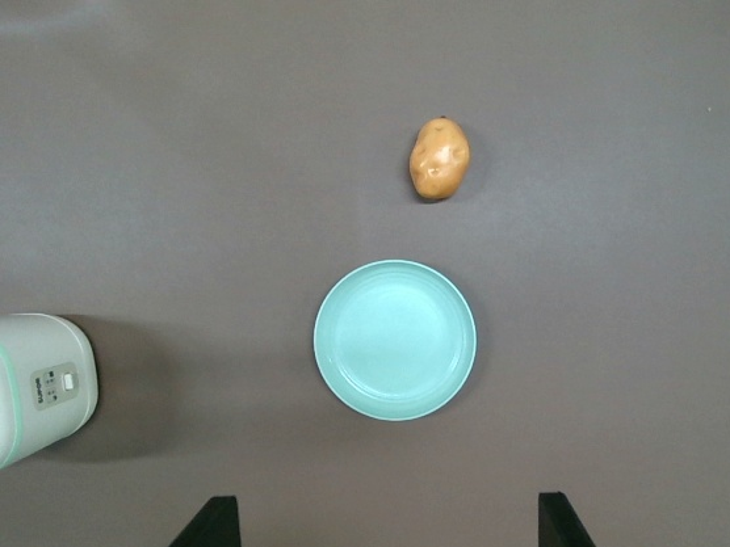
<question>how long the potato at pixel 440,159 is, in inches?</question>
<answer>3.6 inches</answer>
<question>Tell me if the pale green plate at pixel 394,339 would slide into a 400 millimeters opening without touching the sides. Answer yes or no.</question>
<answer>yes</answer>
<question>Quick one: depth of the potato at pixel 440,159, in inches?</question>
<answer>22.3 inches</answer>
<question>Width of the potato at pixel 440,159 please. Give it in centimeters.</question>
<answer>6.6 centimeters</answer>
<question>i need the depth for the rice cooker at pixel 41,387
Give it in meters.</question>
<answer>0.536 meters</answer>
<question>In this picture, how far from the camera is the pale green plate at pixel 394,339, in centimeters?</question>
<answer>62.9 centimeters</answer>
